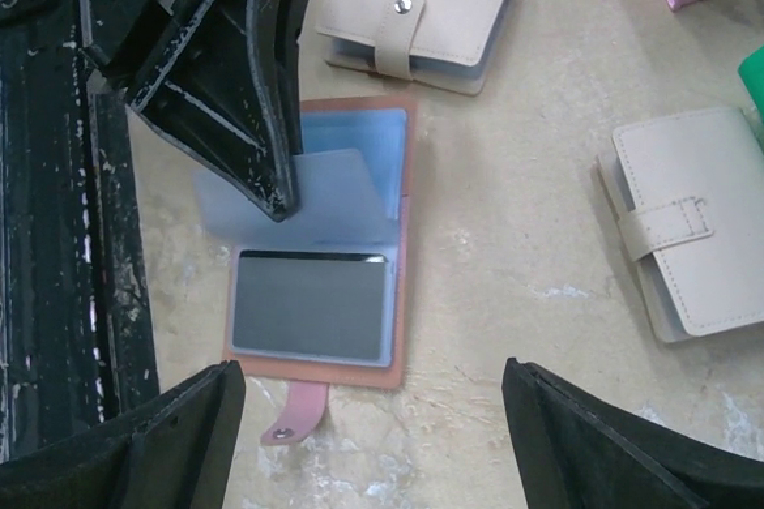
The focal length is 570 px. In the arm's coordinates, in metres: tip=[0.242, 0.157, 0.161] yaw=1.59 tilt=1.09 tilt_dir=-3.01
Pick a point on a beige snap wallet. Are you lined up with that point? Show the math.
Beige snap wallet: pixel (410, 22)
Where the gripper would land if lowered straight down: (440, 419)
Error right in the image ≈ -0.002 m
Error up in the image ≈ 0.216 m
Image right, in the arm's axes = (cos(yaw), sin(yaw)) = (cos(1.59), sin(1.59)) = (-0.019, 1.000)
Image up, in the arm's axes = (-sin(yaw), cos(yaw)) = (-1.000, -0.019)
Move = error right × image right + error up × image up = -0.002 × (-0.019, 1.000) + 0.216 × (-1.000, -0.019) = (-0.216, -0.006) m
Target = tip + move = (0.242, 0.157) + (-0.216, -0.006) = (0.026, 0.151) m
Distance to move = √((-0.216)² + (-0.006)²) = 0.216 m
Lined up (within 0.02 m)? 0.216 ≥ 0.02, so no
